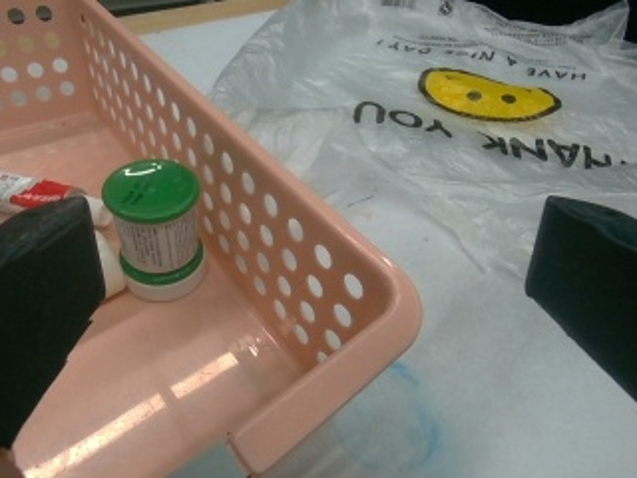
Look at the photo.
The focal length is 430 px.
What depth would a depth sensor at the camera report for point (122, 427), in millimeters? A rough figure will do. 161
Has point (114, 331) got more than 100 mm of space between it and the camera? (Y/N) Y
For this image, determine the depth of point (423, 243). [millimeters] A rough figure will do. 256
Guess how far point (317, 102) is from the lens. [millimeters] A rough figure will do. 341
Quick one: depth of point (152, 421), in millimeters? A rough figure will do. 165
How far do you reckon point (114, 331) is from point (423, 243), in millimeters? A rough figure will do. 171
